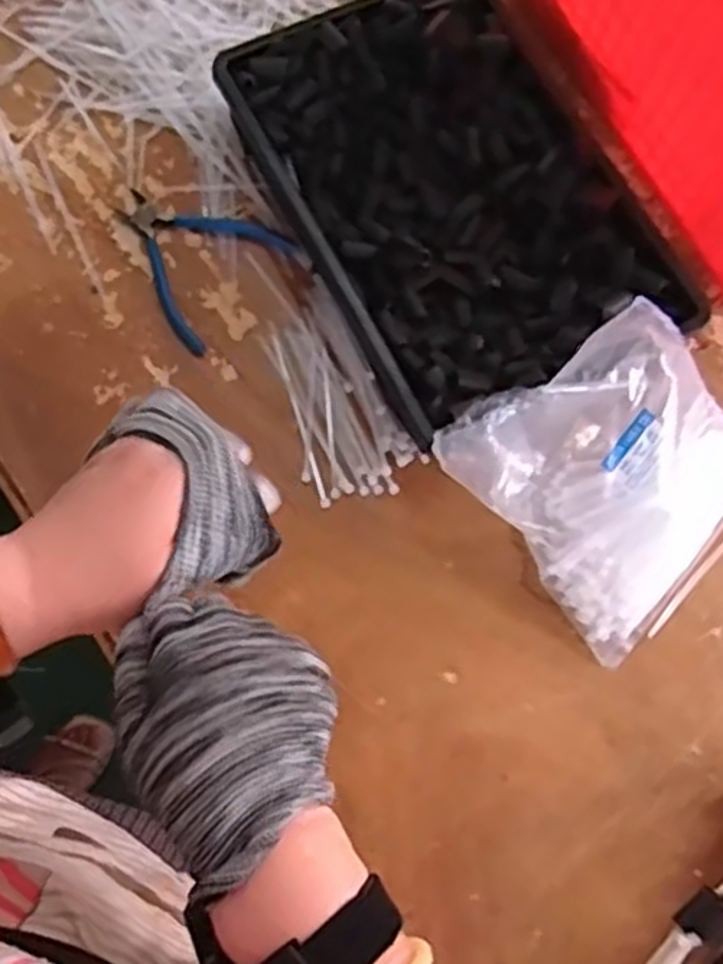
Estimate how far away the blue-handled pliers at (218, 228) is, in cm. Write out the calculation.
Edges: (130, 190), (303, 260)
Actual size parallel to the image plane ≈ 15.3 cm
Size in pixels = sqrt((303 - 130)^2 + (260 - 190)^2) = 187 px
Focal length ≈ 890 px
Depth = focal length * actual size / size in pixels = 890 * 15.3 / 187 = 72.8 cm
